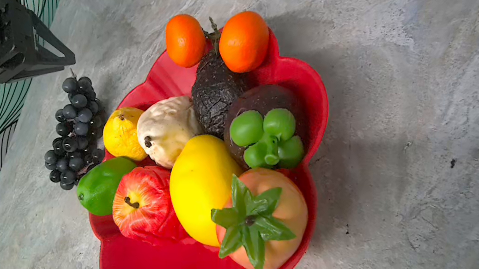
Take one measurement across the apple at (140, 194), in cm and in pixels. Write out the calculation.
Real size ≈ 5.9 cm
Opposite edges: (134, 169), (153, 239)
Size in the image = √((153 - 134)² + (239 - 169)²) = 73 px
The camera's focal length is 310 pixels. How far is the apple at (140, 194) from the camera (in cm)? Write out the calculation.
Distance from the camera = focal length · real size / size in the image = 310 · 5.9 / 73 = 25.1 cm
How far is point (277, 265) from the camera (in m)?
0.182
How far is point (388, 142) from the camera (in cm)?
22.4
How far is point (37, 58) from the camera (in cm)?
37.0
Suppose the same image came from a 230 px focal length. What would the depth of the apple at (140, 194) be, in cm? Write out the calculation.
Distance from the camera = focal length · real size / size in the image = 230 · 5.9 / 73 = 18.6 cm
